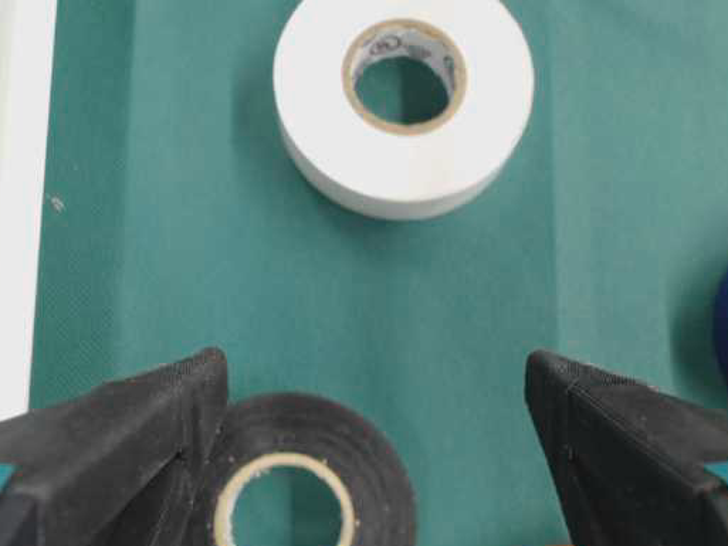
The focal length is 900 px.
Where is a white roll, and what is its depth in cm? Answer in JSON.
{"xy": [386, 170], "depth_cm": 25.7}
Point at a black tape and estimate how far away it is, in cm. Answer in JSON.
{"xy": [273, 424], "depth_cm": 24.4}
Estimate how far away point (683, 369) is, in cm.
27.0
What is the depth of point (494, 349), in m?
0.268
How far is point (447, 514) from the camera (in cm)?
25.9
